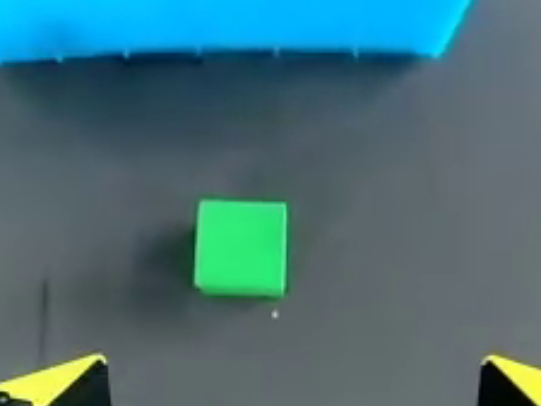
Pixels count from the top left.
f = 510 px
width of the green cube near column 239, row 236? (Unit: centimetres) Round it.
3 cm
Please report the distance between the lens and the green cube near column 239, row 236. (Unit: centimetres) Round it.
17 cm
